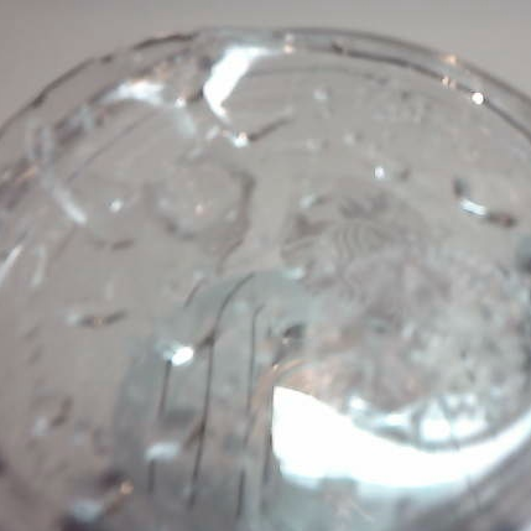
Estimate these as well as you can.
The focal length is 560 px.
**How far is the lid @ (307, 310) in front of your fingers, counting only the gripper's forward direction?**
0.10 metres

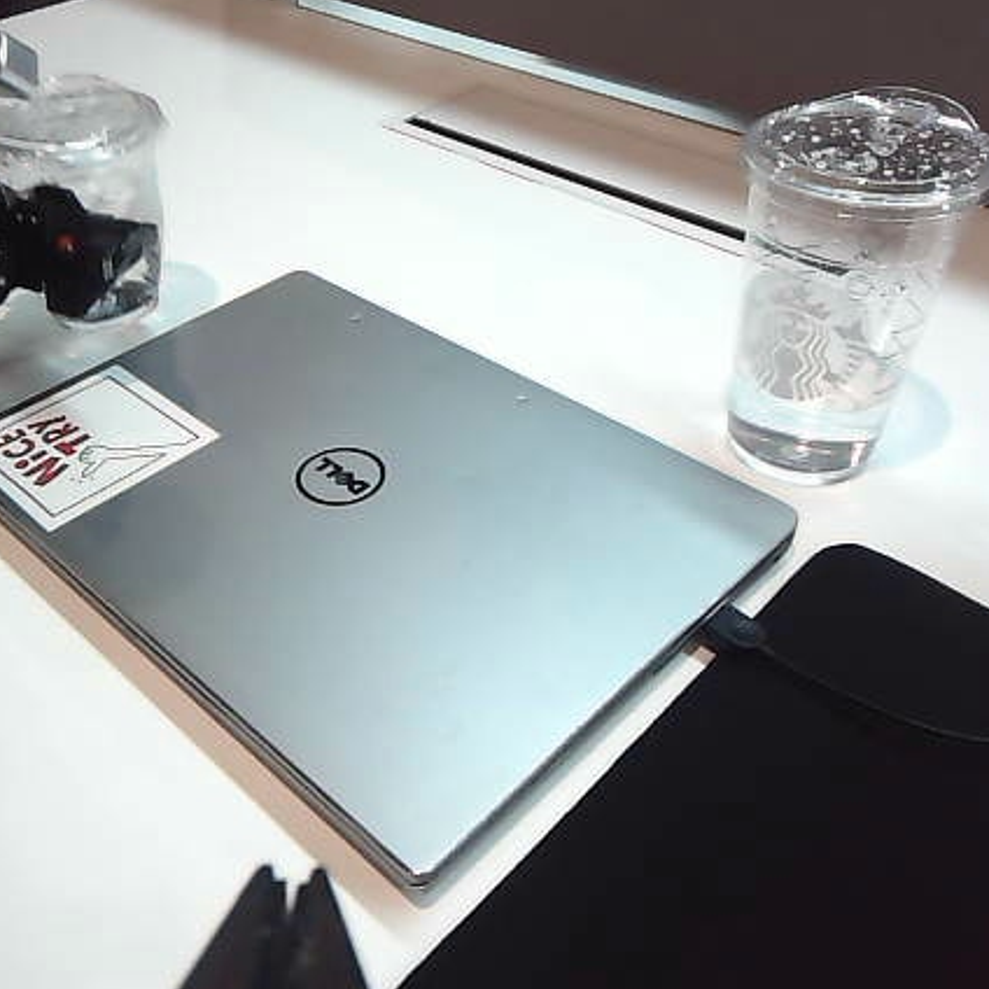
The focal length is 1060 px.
**How far is the laptop in front of your fingers, counting only the gripper's forward direction?**
0.30 metres

